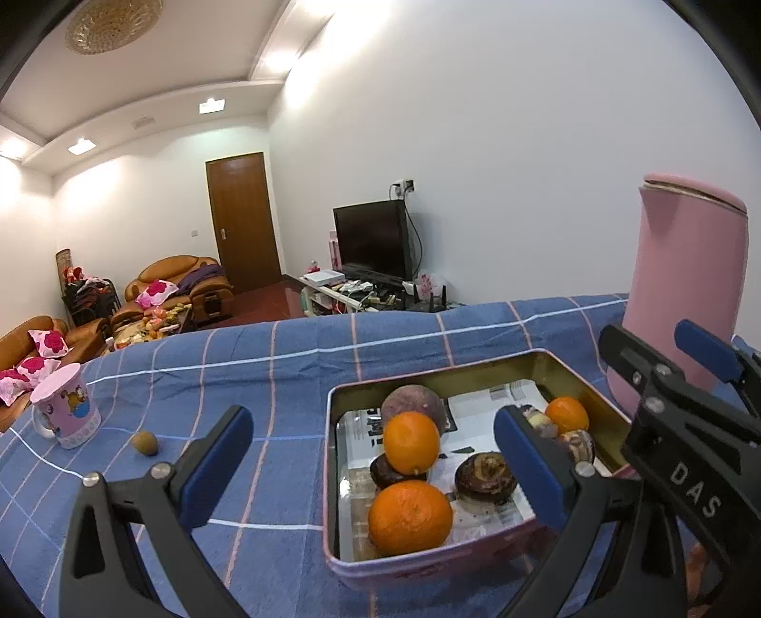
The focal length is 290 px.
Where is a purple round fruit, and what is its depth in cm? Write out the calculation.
Location: (412, 403)
Opposite edges: (382, 403), (445, 411)
Apparent size = sqrt((445 - 382)**2 + (411 - 403)**2) = 64 px
Actual size ~ 4.7 cm
Distance from the camera = focal length * actual size / apparent size = 290 * 4.7 / 64 = 21.3 cm
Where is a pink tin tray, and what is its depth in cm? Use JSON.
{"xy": [475, 561], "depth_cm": 10.4}
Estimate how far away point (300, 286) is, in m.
4.01
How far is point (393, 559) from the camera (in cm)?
9.5
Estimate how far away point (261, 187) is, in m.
3.82
